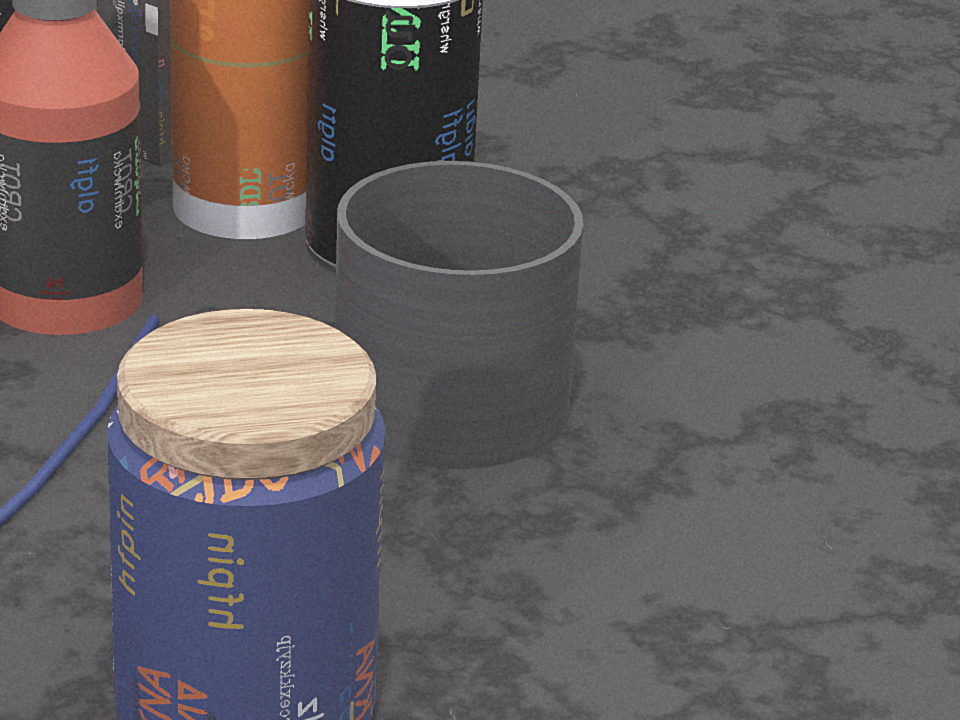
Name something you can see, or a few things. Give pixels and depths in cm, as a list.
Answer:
- jar [245,521]: 72.8 cm

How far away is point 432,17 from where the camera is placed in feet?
3.24

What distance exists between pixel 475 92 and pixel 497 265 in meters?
0.08

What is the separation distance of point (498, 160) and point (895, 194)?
17.0cm

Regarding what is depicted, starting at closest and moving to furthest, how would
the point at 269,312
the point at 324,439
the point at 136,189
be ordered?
the point at 324,439
the point at 269,312
the point at 136,189

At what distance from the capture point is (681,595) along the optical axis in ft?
2.86

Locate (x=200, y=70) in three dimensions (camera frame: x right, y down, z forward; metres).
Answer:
(-0.109, -0.113, 1.037)

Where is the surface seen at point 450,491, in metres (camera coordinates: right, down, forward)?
(-0.010, 0.045, 0.918)

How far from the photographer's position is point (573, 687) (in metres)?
0.83

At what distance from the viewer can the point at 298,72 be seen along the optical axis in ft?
3.43

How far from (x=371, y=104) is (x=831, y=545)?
9.76 inches

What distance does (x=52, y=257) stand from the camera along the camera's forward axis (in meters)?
0.98

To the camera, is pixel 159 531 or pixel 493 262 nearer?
pixel 159 531

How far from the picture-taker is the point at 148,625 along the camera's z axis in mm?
757

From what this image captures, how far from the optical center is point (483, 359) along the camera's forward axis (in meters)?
0.91

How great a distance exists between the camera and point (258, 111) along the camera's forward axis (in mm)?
1043

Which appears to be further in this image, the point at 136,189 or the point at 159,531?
the point at 136,189

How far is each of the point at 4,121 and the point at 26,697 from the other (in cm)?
24.2
